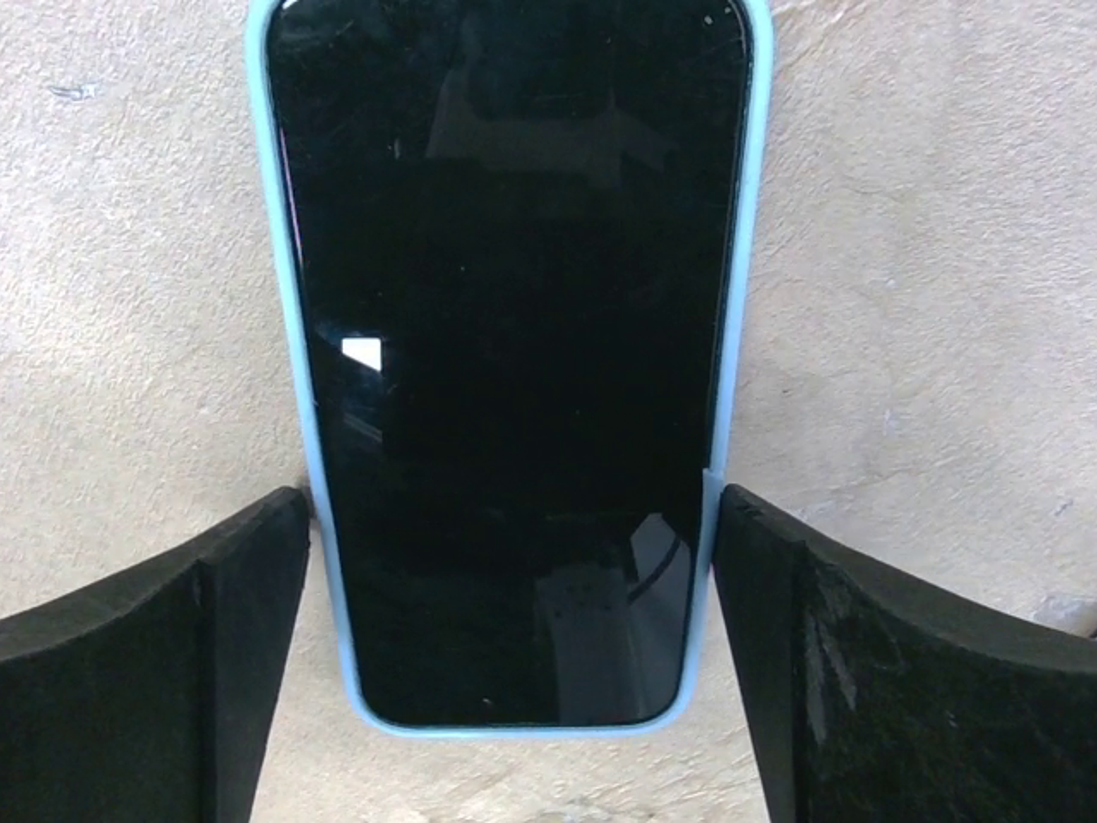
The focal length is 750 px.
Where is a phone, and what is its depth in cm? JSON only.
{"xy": [515, 141], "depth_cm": 11.3}
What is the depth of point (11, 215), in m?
0.12
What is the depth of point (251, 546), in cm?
11.6
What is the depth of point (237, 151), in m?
0.12
